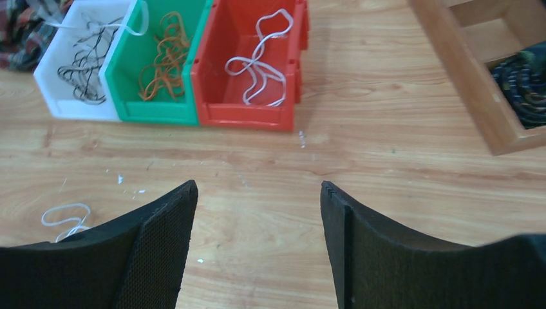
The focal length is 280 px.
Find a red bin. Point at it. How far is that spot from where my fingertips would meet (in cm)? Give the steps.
Where the fingertips would meet: pixel (259, 189), depth ≈ 14.9 cm
Red bin: pixel (230, 40), depth ≈ 39.4 cm
Ahead = object depth - fingertip depth = 39.4 - 14.9 = 24.5 cm
Right of the fingertips ≈ -5.2 cm
Down from the fingertips ≈ -18.0 cm
Distance = √(ahead² + right² + down²) = √(24.5² + (-5.2)² + (-18.0)²) = 30.8 cm
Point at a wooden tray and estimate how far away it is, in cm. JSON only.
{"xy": [480, 30], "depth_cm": 34.6}
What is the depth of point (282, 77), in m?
0.369
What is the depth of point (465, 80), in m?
0.307
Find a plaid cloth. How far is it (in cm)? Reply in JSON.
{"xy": [25, 35], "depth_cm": 51.6}
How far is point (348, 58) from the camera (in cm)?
37.7
